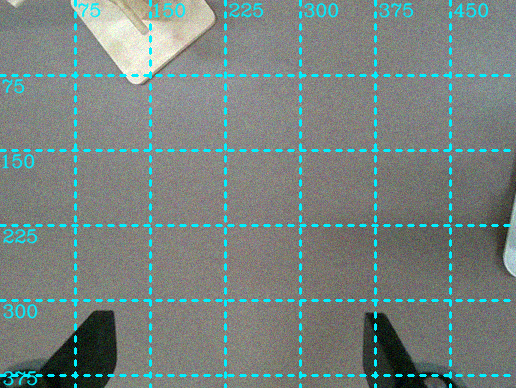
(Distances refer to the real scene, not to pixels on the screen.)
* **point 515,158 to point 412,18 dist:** 10 inches
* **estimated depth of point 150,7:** 24 inches
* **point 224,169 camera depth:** 26 inches
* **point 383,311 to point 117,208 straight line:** 18 inches
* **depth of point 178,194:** 26 inches
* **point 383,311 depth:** 26 inches
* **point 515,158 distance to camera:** 24 inches
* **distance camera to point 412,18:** 23 inches
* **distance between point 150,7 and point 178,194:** 11 inches
